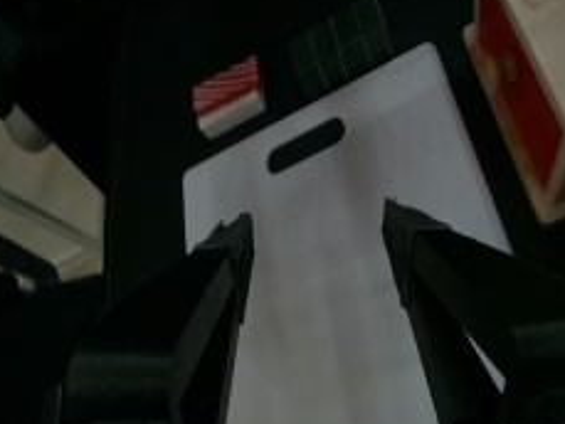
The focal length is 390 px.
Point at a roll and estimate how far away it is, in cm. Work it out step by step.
Pixel: (341, 43)
Edge pixels: (294, 72), (385, 23)
Apparent span = sqrt((385 - 294)**2 + (72 - 23)**2) = 103 px
True span ~ 9.3 cm
Depth = focal length * true span / apparent span = 390 * 9.3 / 103 = 35.2 cm
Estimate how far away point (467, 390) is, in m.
0.10
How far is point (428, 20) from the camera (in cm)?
38.7
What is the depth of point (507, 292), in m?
0.08
